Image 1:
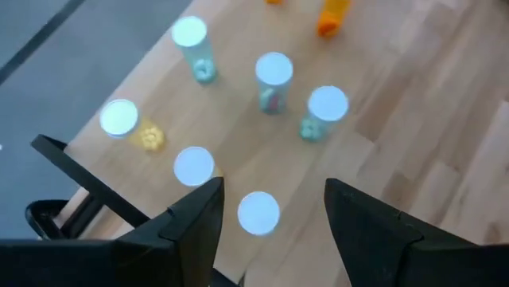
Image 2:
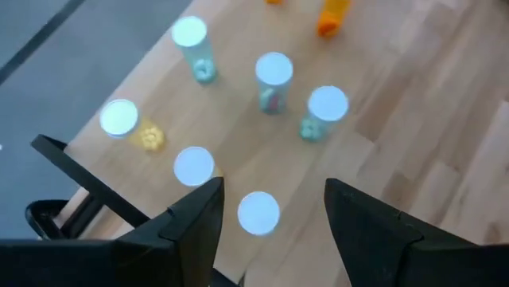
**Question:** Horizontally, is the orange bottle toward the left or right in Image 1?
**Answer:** right

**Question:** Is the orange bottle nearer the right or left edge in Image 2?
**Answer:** right

